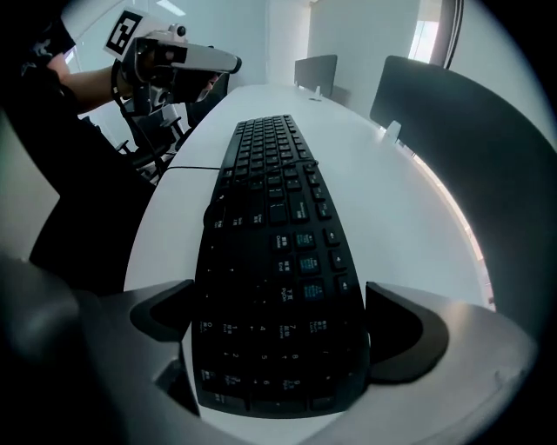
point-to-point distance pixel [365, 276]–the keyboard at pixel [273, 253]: 0.09 meters
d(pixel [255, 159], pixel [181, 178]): 0.13 meters
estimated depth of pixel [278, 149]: 0.16 meters
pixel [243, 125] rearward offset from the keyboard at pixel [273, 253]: 0.14 meters
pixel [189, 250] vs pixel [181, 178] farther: pixel [181, 178]
